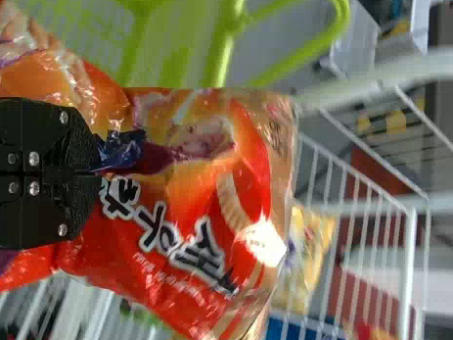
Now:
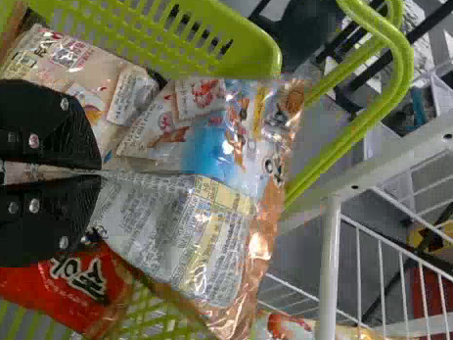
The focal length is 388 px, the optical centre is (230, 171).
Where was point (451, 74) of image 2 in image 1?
out of view
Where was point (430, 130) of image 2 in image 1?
[367, 76]
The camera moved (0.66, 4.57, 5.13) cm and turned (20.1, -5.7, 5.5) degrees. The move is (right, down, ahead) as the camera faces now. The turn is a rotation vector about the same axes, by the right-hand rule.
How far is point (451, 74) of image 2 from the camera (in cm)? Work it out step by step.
Match in image 1: out of view, so can't triangulate
Estimated depth ≈ 230.0 cm
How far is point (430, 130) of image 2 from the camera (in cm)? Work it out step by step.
Match in image 1: (367, 76)
Lens distortion: small
With the camera's turn undone = (367, 76) rotated by (-20.1, 5.7, -5.5) degrees = (404, 198)
Shift in y = 198 - 130 = 68 px
Pixels from centre = 198 - 171 = 27 px
Depth = (focal length × move down - pixels from centre × move ahead) / shift = (388 × 4.57 - 27 × 5.13) / 68 = (1773.16 - 138.51) / 68 = 1634.65 / 68 = 24.0 cm
